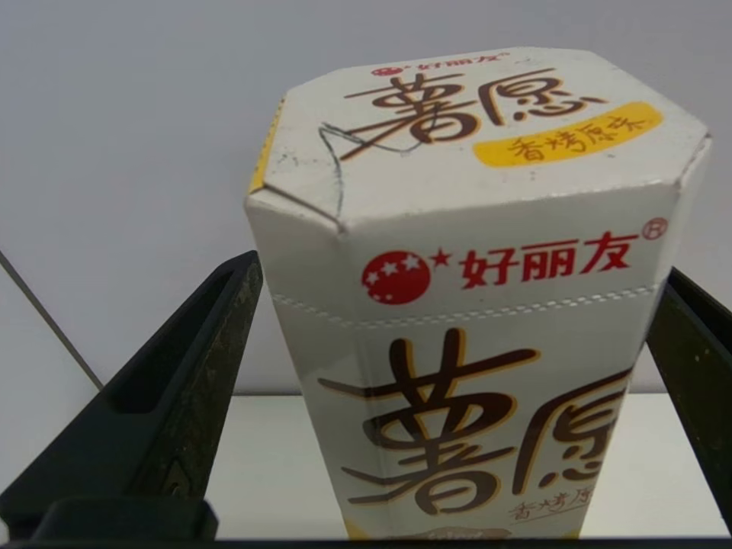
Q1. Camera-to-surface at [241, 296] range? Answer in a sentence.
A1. It's roughly 11.1 centimetres from the lens.

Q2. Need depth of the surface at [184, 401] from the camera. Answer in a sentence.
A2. The surface at [184, 401] sits about 8.1 centimetres away.

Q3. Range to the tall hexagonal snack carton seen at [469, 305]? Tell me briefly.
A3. Somewhere near 6.2 centimetres.

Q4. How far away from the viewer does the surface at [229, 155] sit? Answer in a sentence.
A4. I'd say 20.9 centimetres.

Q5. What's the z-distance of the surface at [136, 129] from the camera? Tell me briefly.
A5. About 20.6 centimetres.

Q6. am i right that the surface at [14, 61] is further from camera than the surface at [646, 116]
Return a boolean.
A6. True

